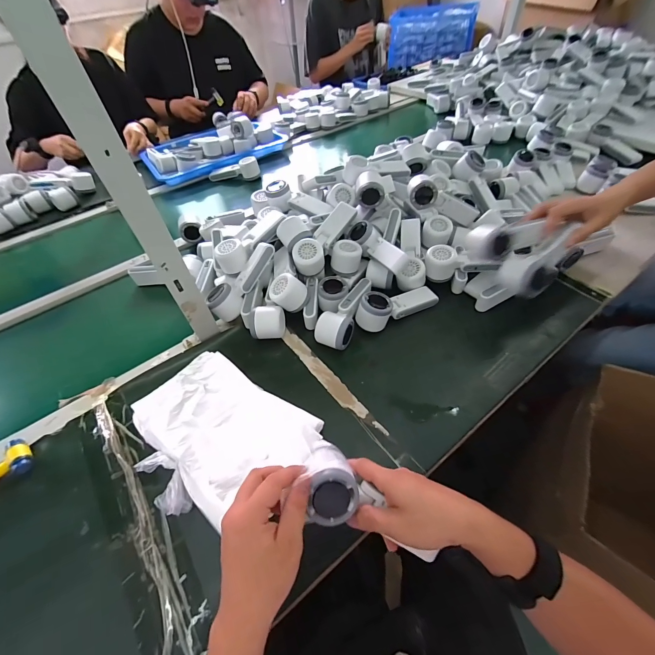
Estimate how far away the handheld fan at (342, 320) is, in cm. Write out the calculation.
Opposite edges: (364, 278), (335, 349)
Real size ≈ 14.3 cm
Apparent size = sqrt((364 - 335)^2 + (349 - 278)^2) = 77 px
Focal length ≈ 320 px
Distance from the camera = focal length * real size / apparent size = 320 * 14.3 / 77 = 59.4 cm
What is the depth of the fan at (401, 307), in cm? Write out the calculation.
Opposite edges: (355, 321), (428, 287)
Real size ≈ 15.0 cm
Apparent size = sqrt((428 - 355)^2 + (321 - 287)^2) = 81 px
Distance from the camera = focal length * real size / apparent size = 320 * 15.0 / 81 = 59.3 cm
